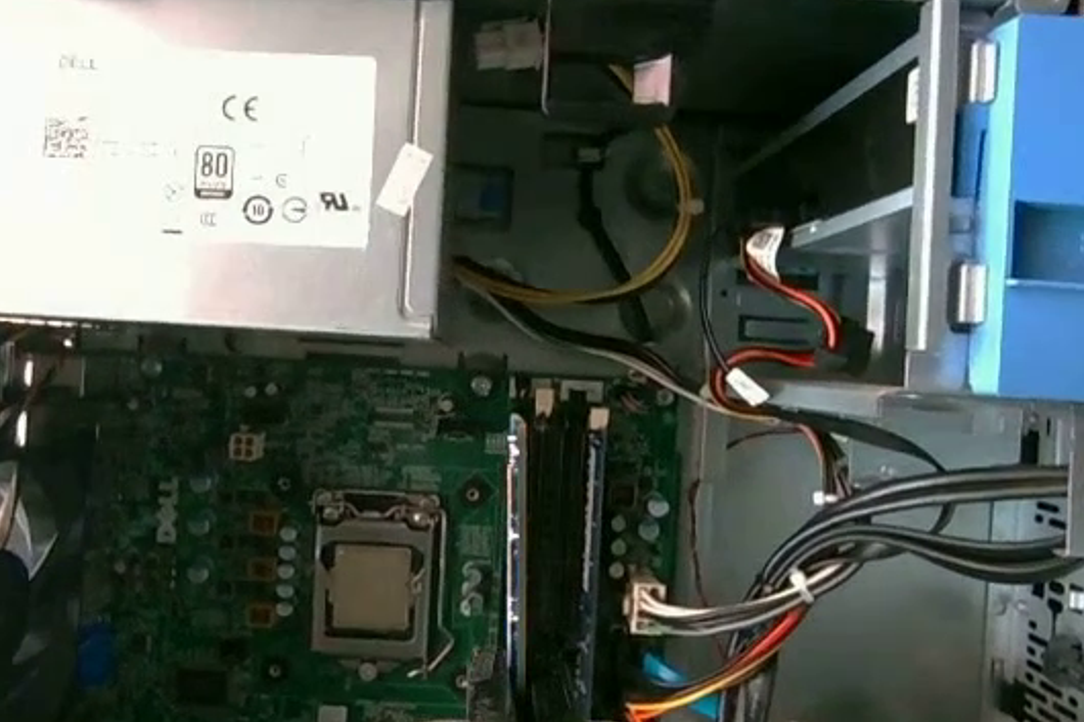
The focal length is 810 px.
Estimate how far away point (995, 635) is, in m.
0.34
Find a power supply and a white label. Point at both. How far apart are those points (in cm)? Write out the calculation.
Power supply: pixel (144, 140), depth ≈ 18.1 cm
White label: pixel (207, 152), depth ≈ 18.1 cm
Difference across the image ≈ 1.5 cm
Depth difference = 18.1 - 18.1 = 0.0 cm
Total distance = √(difference across the image² + depth difference²) = √(1.5² + 0.0²) = 1.5 cm
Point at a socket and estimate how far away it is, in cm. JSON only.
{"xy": [373, 592], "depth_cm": 31.7}
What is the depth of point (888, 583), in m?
0.34
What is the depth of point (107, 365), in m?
0.32
